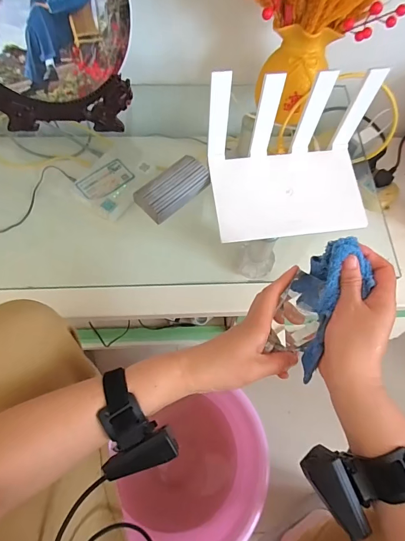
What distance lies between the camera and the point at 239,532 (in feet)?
2.016

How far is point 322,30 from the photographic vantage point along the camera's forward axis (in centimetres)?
49.6

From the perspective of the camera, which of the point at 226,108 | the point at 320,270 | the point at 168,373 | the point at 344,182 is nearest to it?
the point at 168,373

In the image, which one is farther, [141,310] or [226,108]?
[141,310]

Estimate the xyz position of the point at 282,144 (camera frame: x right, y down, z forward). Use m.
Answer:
(0.129, -0.202, 0.565)

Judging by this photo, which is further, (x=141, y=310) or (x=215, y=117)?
(x=141, y=310)

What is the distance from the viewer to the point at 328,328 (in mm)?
337

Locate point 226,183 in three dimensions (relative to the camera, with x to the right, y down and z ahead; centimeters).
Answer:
(3.7, -13.0, 52.9)

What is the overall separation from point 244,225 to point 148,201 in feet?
0.473

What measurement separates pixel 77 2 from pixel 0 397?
49.0 cm

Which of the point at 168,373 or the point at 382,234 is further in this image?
the point at 382,234

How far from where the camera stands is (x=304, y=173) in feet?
1.781

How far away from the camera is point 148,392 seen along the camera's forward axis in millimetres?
325

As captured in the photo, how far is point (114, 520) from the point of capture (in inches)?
17.21

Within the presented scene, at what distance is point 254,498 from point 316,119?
0.641 metres

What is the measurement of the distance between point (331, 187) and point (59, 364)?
44.4cm

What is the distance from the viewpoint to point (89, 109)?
1.853 feet

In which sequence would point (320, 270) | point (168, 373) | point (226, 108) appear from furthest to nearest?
1. point (226, 108)
2. point (320, 270)
3. point (168, 373)

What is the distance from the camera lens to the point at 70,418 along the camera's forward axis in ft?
1.066

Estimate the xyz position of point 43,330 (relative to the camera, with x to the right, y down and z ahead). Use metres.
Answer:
(-0.172, 0.065, 0.381)

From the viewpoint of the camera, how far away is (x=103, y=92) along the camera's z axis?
537mm

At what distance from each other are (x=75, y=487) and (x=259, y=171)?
47.2 centimetres

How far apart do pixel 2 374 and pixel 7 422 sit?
50 millimetres
